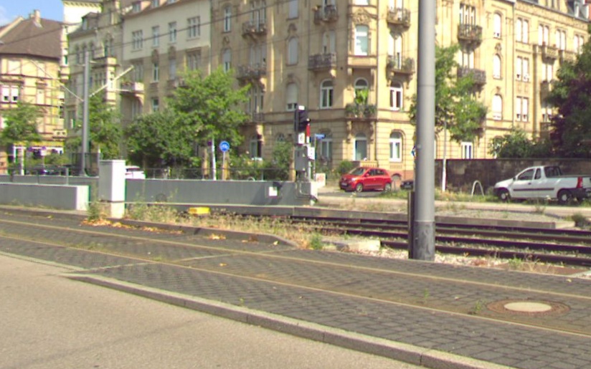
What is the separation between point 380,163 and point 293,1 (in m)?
14.8

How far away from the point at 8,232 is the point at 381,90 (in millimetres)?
37896

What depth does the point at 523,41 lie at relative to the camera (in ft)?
209

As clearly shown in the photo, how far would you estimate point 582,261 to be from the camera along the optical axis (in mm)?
10435

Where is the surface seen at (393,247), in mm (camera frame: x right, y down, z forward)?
(1865, 1161, 13562)

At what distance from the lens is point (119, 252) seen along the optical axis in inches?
467

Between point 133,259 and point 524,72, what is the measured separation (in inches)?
2319

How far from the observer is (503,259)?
11.5 metres

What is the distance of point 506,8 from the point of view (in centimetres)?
6134

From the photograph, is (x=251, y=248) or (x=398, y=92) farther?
(x=398, y=92)

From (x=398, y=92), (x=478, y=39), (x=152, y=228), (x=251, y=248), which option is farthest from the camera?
(x=478, y=39)

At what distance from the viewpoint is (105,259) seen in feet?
36.2

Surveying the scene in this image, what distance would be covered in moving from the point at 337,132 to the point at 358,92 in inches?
128

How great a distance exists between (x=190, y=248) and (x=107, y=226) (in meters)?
5.29

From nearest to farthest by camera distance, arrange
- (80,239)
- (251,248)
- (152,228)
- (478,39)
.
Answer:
(251,248) → (80,239) → (152,228) → (478,39)

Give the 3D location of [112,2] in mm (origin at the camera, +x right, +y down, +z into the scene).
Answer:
(-18746, -18658, 78491)

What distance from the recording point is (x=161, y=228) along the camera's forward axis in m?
15.5

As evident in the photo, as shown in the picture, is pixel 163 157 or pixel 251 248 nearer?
pixel 251 248

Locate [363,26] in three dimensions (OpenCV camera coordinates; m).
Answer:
(4.81, -10.93, 50.36)

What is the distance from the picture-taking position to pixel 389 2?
2056 inches

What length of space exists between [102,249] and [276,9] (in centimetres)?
4757

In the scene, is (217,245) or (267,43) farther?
(267,43)

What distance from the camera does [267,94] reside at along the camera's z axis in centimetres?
5836
